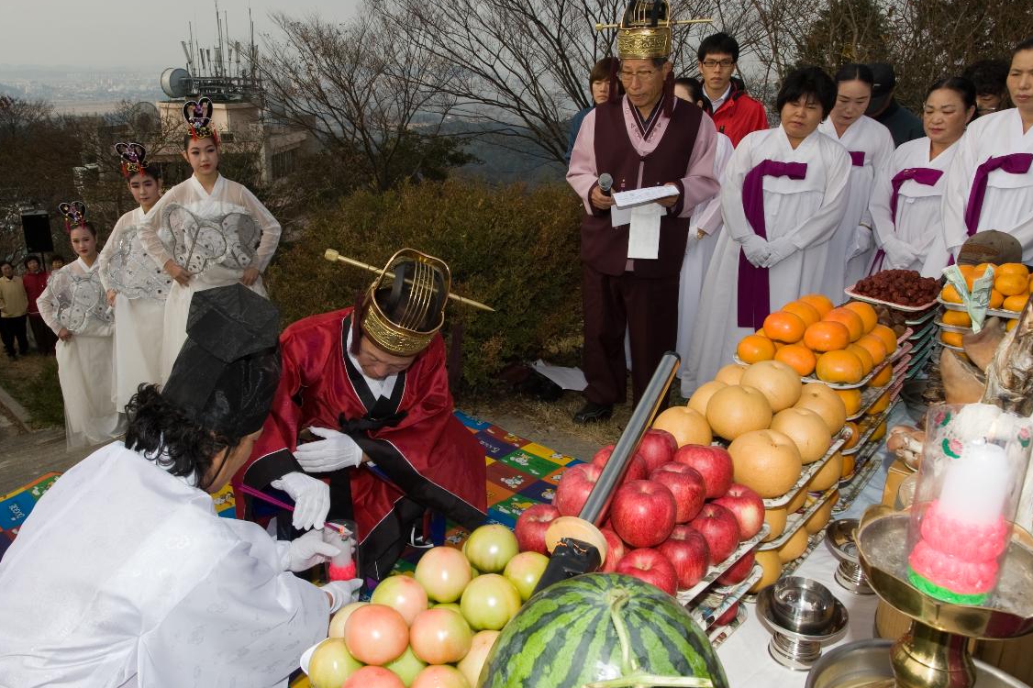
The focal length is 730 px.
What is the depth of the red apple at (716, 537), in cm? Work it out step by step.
Opposite edges: (703, 506), (730, 555)
Actual size ≈ 13.3 cm
Size in the image = √((730 − 703)² + (555 − 506)²) = 56 px
Distance = focal length × actual size ÷ size in the image = 730 × 13.3 ÷ 56 = 173.4 cm
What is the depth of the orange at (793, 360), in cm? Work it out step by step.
Opposite edges: (779, 347), (815, 369)
Actual size ≈ 15.3 cm
Size in the image = √((815 − 779)² + (369 − 347)²) = 42 px
Distance = focal length × actual size ÷ size in the image = 730 × 15.3 ÷ 42 = 265.9 cm
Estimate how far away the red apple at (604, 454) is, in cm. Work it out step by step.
Opposite edges: (594, 454), (649, 470)
Actual size ≈ 14.6 cm
Size in the image = √((649 − 594)² + (470 − 454)²) = 57 px
Distance = focal length × actual size ÷ size in the image = 730 × 14.6 ÷ 57 = 187.0 cm
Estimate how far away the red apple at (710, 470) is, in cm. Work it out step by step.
Opposite edges: (674, 461), (731, 461)
Actual size ≈ 15.1 cm
Size in the image = 731 − 674 = 57 px
Distance = focal length × actual size ÷ size in the image = 730 × 15.1 ÷ 57 = 193.4 cm
